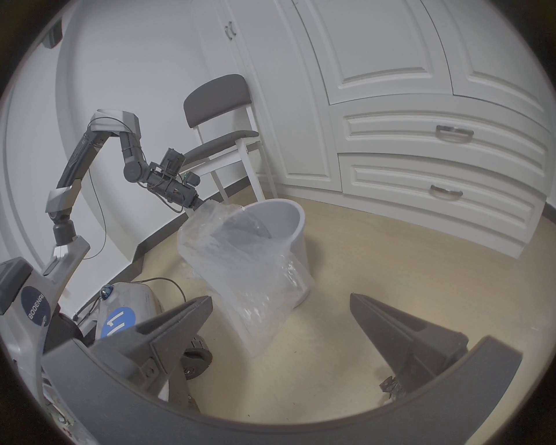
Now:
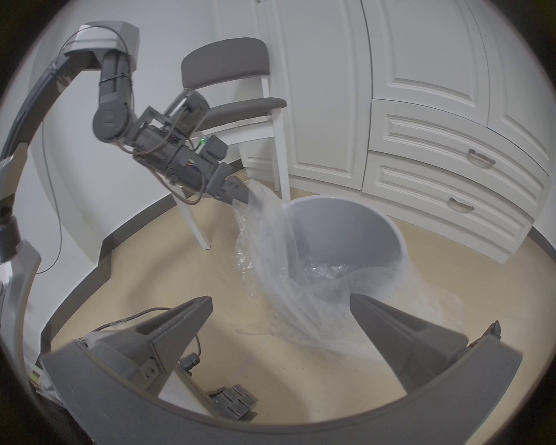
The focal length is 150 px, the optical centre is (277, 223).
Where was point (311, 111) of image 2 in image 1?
[287, 128]
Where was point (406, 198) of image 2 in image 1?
[384, 193]
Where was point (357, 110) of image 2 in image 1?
[320, 118]
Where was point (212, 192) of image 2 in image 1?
[186, 205]
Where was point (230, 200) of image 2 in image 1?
[196, 209]
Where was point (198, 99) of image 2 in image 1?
[174, 154]
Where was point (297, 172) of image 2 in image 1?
[289, 182]
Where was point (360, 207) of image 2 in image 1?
[290, 206]
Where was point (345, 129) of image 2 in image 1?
[315, 138]
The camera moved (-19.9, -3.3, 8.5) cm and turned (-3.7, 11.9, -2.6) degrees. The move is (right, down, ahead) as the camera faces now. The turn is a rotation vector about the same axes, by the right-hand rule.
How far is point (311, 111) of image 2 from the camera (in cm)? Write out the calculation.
Match in image 1: (287, 128)
Lens distortion: too large to triangulate
Estimated depth ≈ 52.1 cm
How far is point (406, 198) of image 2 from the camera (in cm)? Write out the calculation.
Match in image 1: (384, 193)
Lens distortion: too large to triangulate
Estimated depth ≈ 46.4 cm
